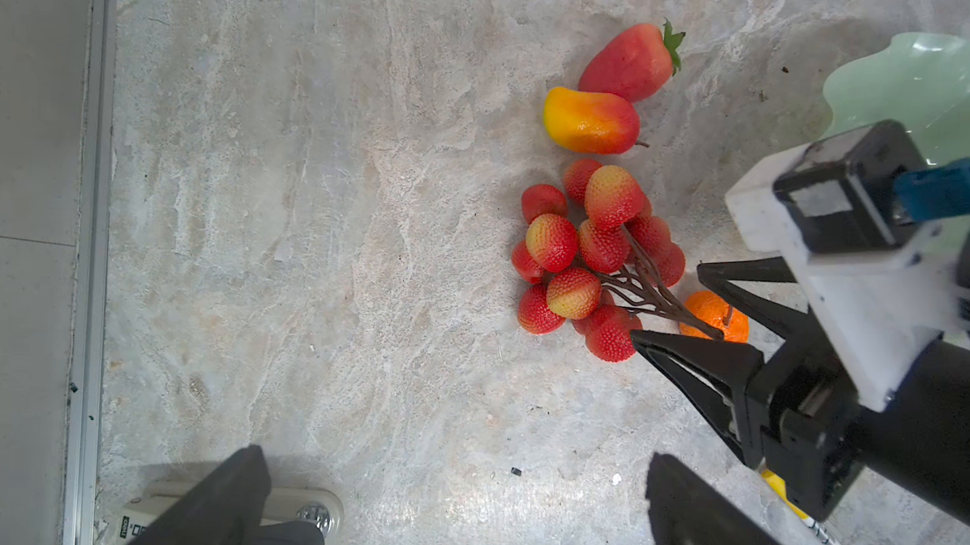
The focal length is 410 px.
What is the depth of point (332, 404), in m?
0.327
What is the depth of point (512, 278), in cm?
34.9
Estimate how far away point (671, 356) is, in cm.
24.1
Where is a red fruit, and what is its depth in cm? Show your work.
Position in the image: (550, 238)
Opposite edges: (532, 222), (572, 259)
Size in the image = √((572 - 532)² + (259 - 222)²) = 54 px
Real size ≈ 4.3 cm
Distance = focal length · real size / size in the image = 410 · 4.3 / 54 = 32.6 cm
